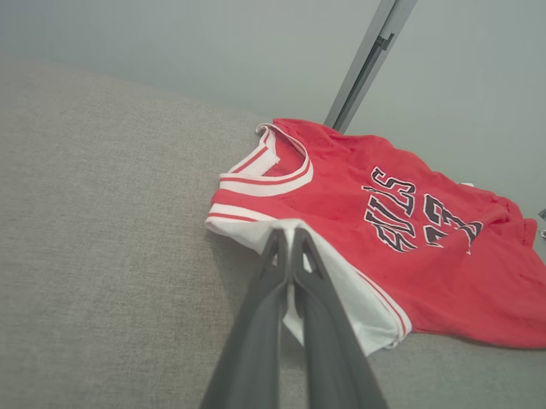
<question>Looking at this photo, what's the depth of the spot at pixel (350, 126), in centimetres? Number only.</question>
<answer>72.8</answer>
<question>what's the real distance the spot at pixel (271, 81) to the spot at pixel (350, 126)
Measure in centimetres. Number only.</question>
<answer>23.9</answer>
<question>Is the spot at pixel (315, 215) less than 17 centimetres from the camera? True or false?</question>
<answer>false</answer>
